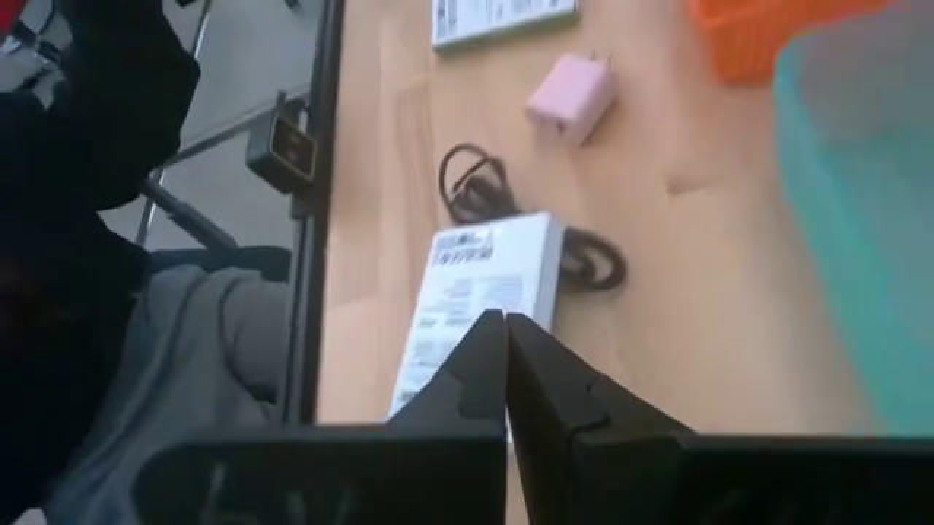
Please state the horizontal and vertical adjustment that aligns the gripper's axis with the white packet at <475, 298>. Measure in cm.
Left 1 cm and down 5 cm.
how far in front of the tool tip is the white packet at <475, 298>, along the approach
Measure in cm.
14 cm.
